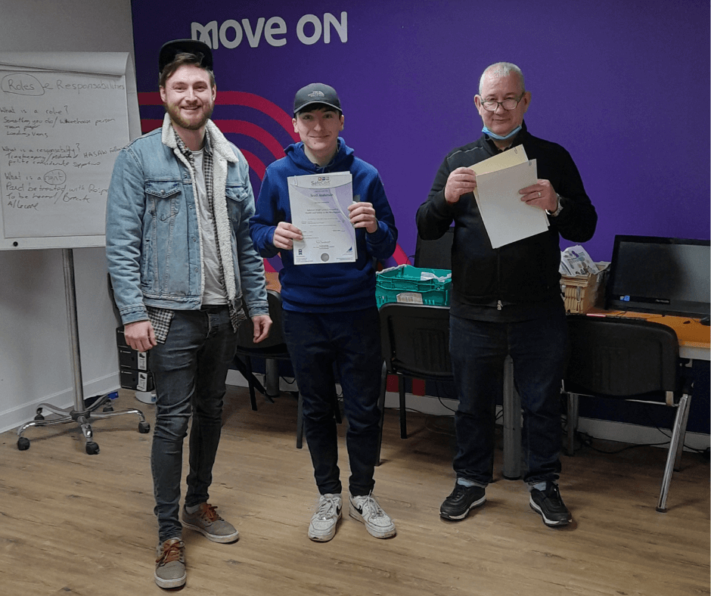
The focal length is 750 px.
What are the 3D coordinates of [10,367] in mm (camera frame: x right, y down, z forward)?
(-1899, 386, 4148)

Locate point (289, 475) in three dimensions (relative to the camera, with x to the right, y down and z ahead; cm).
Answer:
(-30, 81, 342)

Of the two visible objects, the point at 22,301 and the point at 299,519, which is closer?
the point at 299,519

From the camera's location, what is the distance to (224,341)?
262 centimetres

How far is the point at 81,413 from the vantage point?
159 inches

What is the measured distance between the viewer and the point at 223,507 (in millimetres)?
3098

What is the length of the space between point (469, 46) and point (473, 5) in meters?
0.20

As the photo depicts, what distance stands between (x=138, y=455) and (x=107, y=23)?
2718 millimetres

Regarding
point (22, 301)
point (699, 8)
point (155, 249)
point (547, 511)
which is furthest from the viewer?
point (22, 301)

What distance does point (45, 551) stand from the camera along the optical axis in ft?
9.04

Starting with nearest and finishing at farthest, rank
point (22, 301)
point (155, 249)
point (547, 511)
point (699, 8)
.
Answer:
1. point (155, 249)
2. point (547, 511)
3. point (699, 8)
4. point (22, 301)

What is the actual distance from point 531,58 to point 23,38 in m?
2.74

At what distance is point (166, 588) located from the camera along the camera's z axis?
2.49m

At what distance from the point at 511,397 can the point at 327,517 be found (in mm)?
995

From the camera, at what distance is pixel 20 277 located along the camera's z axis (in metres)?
4.18

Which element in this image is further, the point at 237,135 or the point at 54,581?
the point at 237,135

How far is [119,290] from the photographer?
2398mm

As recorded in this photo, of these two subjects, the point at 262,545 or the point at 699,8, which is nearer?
the point at 262,545

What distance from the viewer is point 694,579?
2.50 meters

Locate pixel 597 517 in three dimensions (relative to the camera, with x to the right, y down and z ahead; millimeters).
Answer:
(953, 867, 2969)

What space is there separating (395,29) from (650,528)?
2789 millimetres

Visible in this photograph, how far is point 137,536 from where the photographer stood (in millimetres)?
2859

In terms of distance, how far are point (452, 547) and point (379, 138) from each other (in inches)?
93.5
